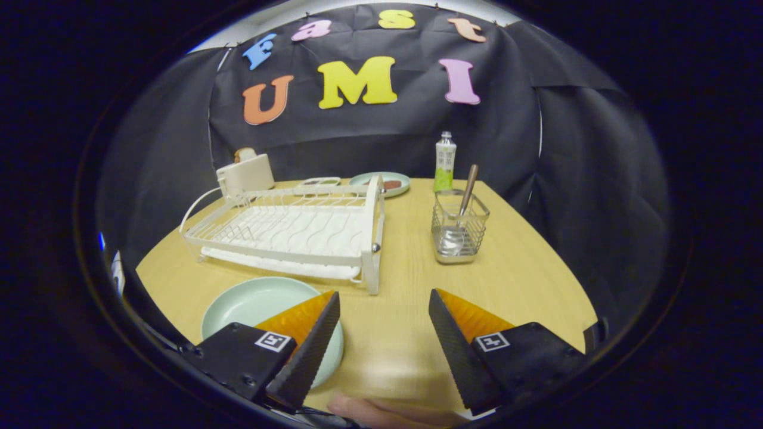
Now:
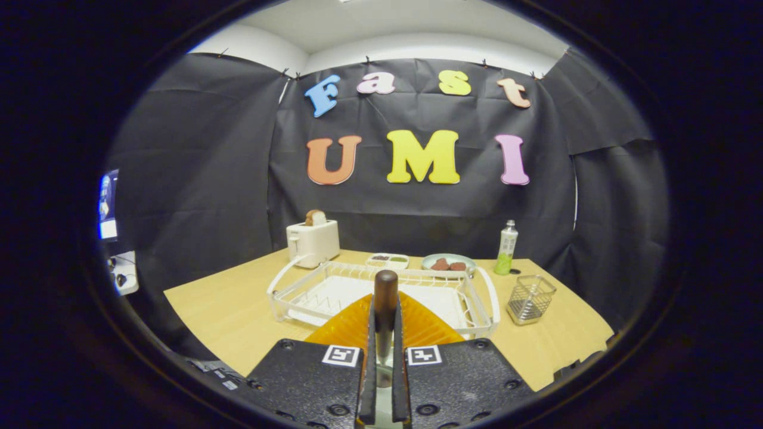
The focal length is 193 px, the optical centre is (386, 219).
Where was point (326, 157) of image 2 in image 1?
[260, 99]
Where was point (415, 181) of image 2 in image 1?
[348, 104]
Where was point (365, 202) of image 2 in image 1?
[298, 133]
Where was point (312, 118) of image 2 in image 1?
[248, 71]
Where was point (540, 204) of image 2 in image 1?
[496, 125]
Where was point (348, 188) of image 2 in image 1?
[282, 122]
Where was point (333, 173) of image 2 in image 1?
[267, 111]
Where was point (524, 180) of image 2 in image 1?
[474, 99]
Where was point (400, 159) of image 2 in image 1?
[332, 87]
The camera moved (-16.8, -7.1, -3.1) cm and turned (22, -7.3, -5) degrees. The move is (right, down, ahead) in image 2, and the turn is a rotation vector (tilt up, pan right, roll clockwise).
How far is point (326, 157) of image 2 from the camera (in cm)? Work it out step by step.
Match in image 1: (260, 99)
Lens distortion: too large to triangulate
Estimated depth: about 92.3 cm
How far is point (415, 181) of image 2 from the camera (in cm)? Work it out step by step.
Match in image 1: (348, 104)
Lens distortion: too large to triangulate
Estimated depth: about 86.0 cm
